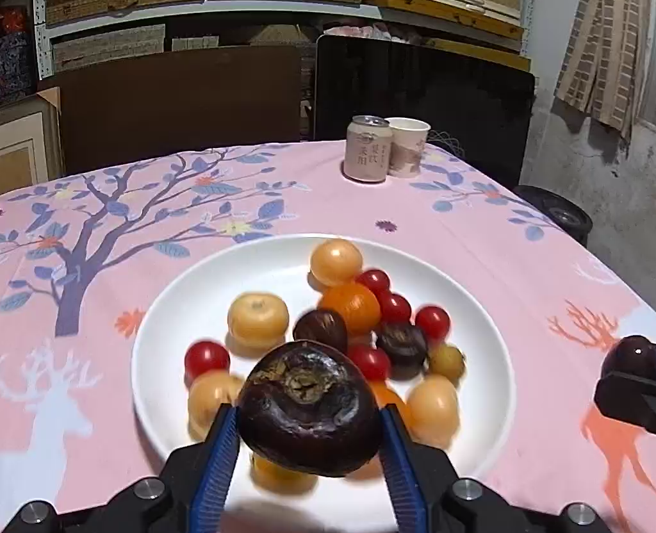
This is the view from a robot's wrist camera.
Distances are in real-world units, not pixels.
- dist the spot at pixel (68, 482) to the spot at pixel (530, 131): 79 in
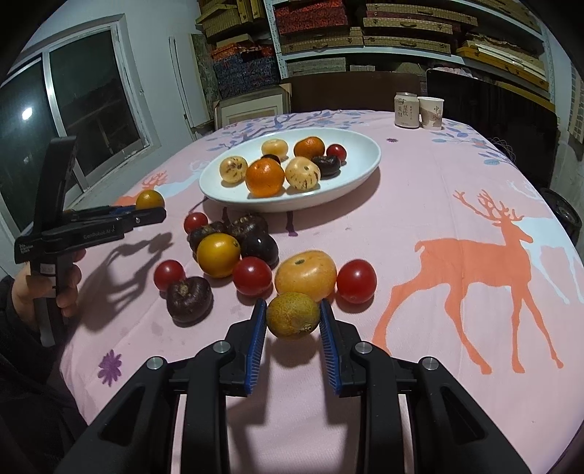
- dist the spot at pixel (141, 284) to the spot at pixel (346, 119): 24 in
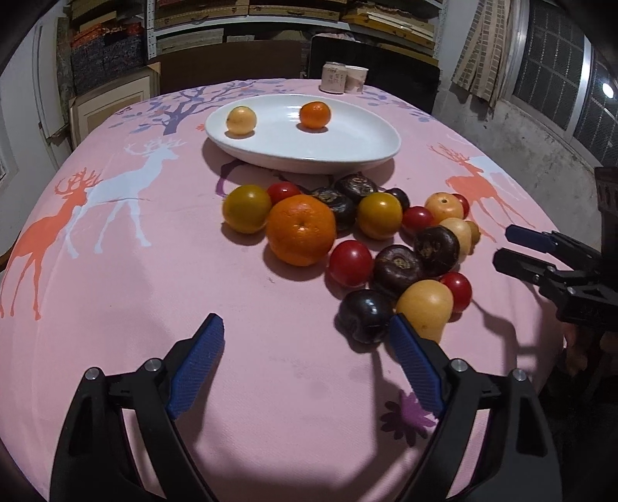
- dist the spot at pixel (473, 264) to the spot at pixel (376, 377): 6 in
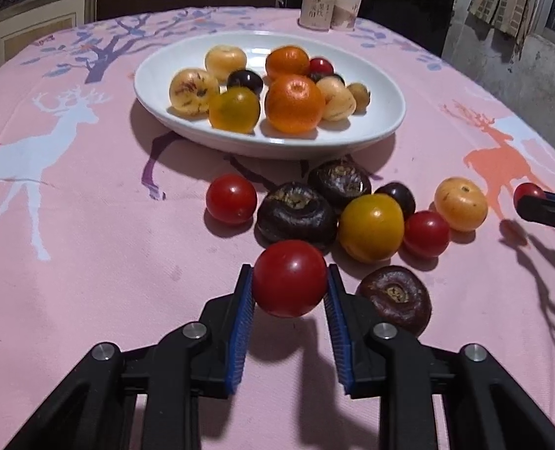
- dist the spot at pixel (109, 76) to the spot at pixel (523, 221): 19 in
